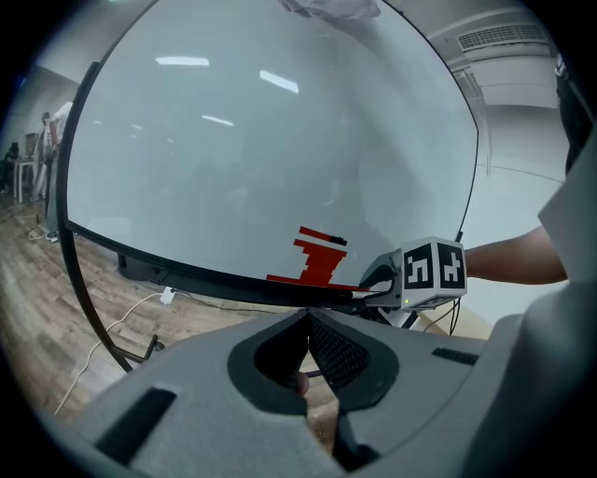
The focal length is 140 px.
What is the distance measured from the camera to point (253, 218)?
0.193m

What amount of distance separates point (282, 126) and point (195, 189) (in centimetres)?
14.4

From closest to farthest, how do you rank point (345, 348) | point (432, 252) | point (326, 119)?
point (345, 348), point (432, 252), point (326, 119)

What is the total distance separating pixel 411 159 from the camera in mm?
235

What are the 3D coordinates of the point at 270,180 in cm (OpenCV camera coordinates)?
(-4.4, -8.0, 18.2)

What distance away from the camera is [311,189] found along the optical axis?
202 millimetres

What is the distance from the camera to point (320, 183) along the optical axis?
0.203m

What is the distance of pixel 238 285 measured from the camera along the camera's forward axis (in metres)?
0.215

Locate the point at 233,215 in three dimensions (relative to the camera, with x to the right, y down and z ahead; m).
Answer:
(-0.095, -0.033, 0.183)

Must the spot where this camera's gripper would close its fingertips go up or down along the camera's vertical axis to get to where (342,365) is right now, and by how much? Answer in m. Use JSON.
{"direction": "down", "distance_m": 0.018}

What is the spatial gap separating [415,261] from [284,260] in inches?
7.64

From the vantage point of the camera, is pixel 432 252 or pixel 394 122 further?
pixel 394 122

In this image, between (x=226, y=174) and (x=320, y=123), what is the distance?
0.493 ft

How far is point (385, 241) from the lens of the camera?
11.24 inches

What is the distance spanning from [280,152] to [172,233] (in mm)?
195

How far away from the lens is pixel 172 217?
157 millimetres

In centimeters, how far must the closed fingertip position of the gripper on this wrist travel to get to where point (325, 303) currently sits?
17.6

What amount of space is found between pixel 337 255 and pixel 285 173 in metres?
0.167

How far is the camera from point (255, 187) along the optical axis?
0.179 metres

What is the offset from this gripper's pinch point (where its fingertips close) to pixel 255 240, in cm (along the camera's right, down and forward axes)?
(-7.8, -5.1, 9.5)

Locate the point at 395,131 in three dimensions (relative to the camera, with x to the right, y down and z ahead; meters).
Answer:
(0.179, -0.208, 0.203)

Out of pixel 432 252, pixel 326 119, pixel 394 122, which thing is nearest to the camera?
pixel 432 252

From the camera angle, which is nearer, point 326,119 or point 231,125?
point 231,125

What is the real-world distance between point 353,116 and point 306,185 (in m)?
0.142

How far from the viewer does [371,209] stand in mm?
246

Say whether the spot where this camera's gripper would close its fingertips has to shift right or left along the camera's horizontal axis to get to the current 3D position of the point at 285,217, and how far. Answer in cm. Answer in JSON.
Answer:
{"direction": "left", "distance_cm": 3.2}

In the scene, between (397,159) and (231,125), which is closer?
(231,125)
